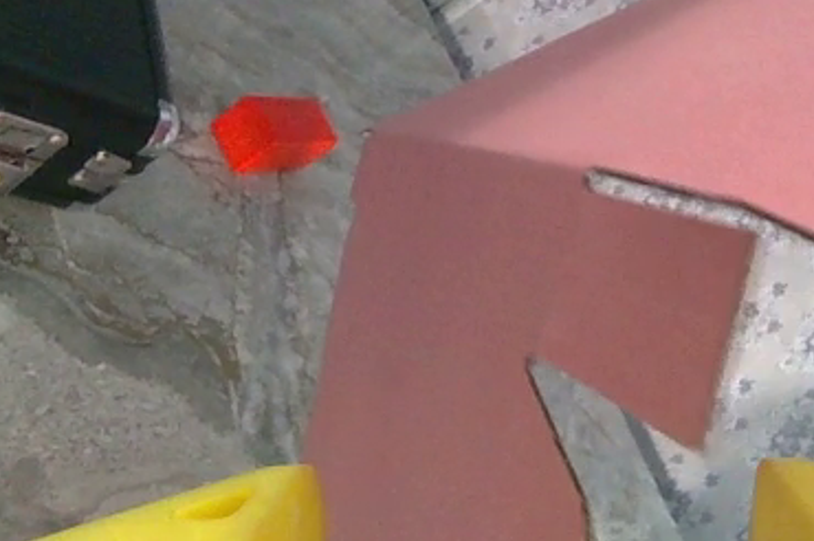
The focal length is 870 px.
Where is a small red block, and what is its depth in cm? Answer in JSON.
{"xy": [269, 135], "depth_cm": 43.2}
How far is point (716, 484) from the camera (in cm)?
73.5
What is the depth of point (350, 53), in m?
0.623
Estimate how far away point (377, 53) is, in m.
0.661
